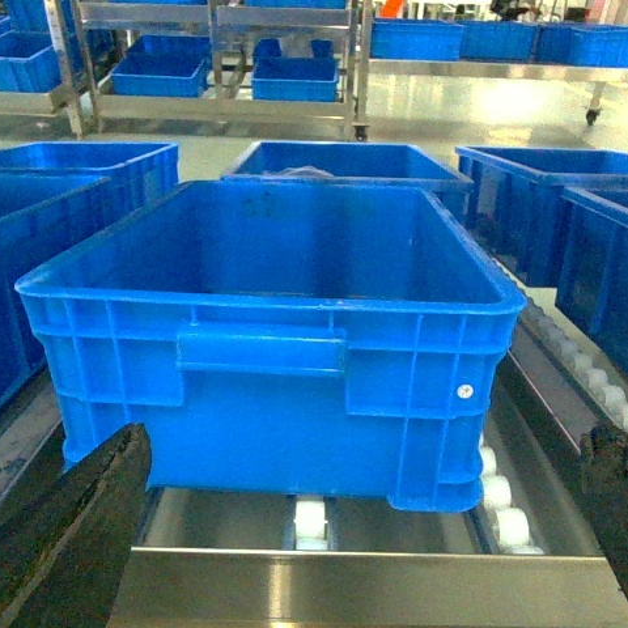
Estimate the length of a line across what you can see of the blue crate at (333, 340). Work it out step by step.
Physical size ≈ 29.5 cm
Edge pixels: (28, 312), (502, 357)
Apparent size = √((502 − 28)² + (357 − 312)²) = 476 px
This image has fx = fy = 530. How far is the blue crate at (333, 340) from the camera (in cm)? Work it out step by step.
Depth = focal length × physical size ÷ apparent size = 530 × 29.5 ÷ 476 = 32.8 cm
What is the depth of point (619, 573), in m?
0.089
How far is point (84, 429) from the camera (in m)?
0.367
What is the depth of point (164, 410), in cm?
35.1
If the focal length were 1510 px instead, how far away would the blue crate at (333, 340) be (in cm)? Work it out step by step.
Depth = focal length × physical size ÷ apparent size = 1510 × 29.5 ÷ 476 = 93.6 cm
